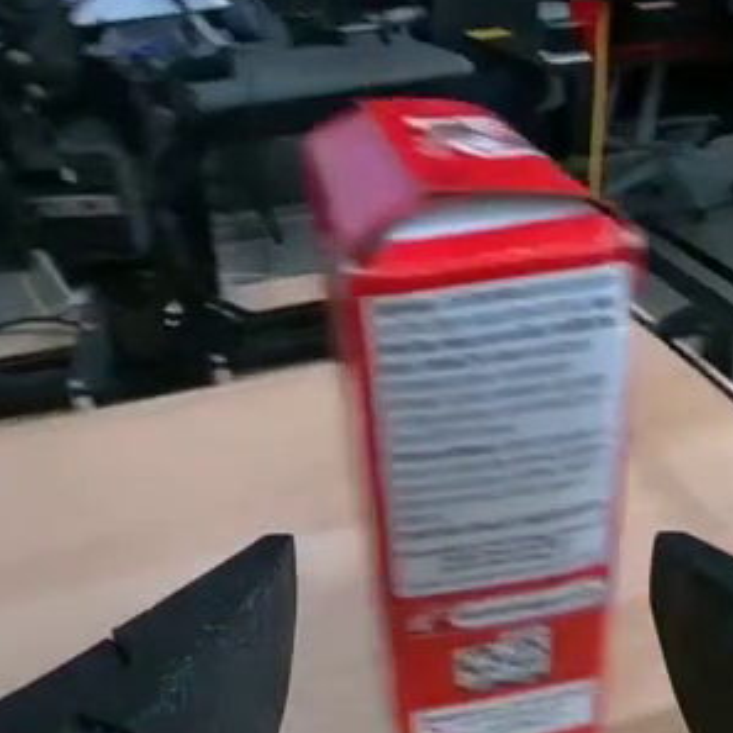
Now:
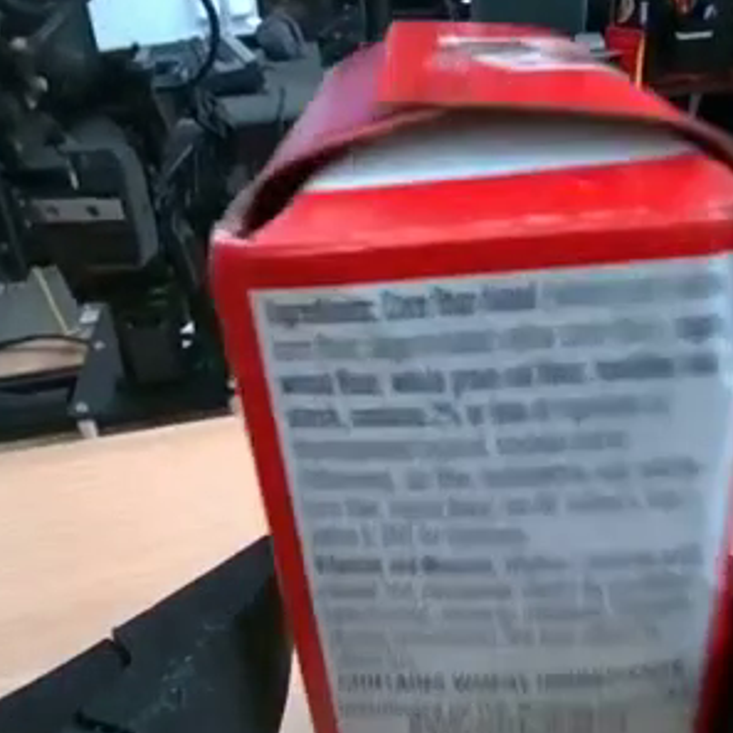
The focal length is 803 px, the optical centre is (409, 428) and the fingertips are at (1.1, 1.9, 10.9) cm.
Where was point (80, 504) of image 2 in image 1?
[89, 467]
